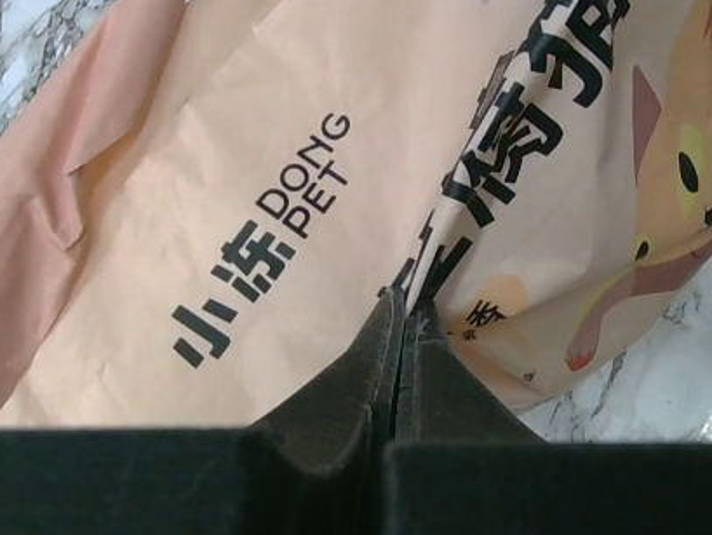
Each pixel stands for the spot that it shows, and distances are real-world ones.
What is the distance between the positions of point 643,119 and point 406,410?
3.89 inches

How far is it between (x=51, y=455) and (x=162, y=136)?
130mm

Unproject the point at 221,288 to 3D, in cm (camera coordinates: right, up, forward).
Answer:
(-2.9, -0.4, 15.4)

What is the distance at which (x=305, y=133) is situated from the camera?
0.530 feet

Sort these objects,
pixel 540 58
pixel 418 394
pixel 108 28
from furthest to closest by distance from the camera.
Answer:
pixel 108 28, pixel 540 58, pixel 418 394

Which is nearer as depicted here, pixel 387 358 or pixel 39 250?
pixel 387 358

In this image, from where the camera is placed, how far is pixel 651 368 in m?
0.27

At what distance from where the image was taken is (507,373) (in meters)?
0.18

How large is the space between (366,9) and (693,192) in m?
0.10

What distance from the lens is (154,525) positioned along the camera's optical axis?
0.109ft

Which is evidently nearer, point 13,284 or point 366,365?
point 366,365

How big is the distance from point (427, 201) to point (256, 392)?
2.22 inches

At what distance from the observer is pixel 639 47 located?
14.0 centimetres

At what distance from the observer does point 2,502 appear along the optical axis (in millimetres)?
35

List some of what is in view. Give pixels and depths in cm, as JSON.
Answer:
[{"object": "bag", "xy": [295, 133], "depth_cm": 16.1}]

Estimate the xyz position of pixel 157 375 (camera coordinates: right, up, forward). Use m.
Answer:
(-0.041, -0.022, 0.151)

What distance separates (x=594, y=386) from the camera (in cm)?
27.9

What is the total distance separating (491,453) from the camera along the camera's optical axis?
3.4cm
